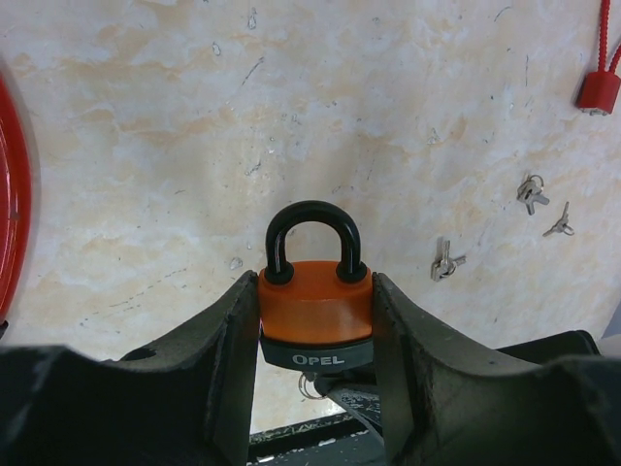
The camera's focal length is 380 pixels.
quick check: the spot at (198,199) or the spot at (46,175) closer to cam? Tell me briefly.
It's the spot at (46,175).

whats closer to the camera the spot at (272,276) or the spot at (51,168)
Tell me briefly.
Looks like the spot at (272,276).

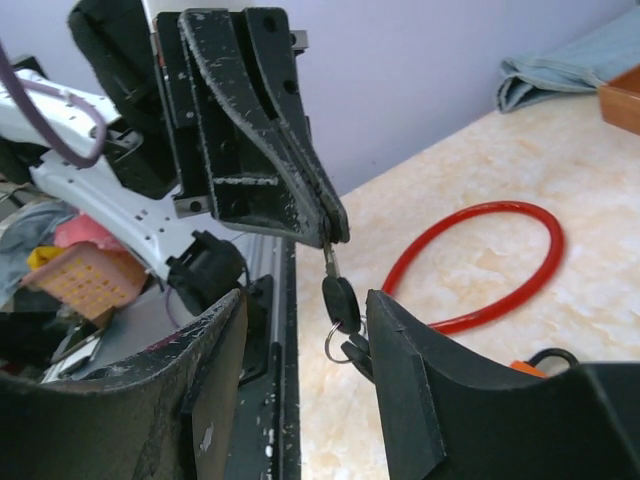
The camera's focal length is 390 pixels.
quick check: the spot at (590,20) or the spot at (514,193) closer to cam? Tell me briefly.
It's the spot at (514,193).

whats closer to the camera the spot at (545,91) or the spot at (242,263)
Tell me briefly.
Looks like the spot at (242,263).

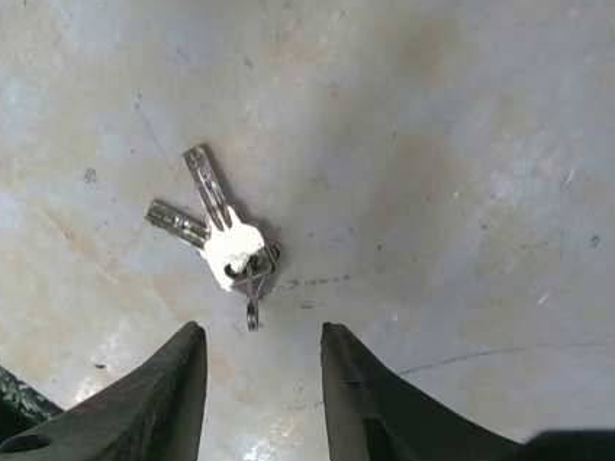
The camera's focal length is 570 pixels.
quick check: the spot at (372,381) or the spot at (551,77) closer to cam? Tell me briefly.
It's the spot at (372,381).

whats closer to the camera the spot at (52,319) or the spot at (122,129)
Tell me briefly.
Looks like the spot at (122,129).

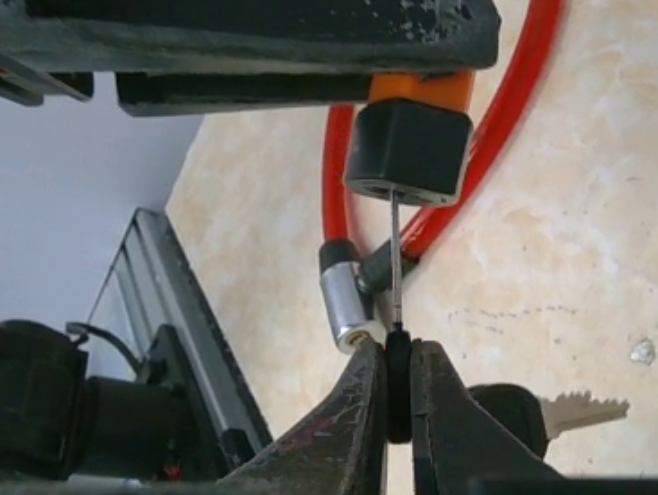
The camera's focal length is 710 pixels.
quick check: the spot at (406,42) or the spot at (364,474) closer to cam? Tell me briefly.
It's the spot at (364,474).

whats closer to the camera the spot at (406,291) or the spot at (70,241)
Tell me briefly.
Looks like the spot at (406,291).

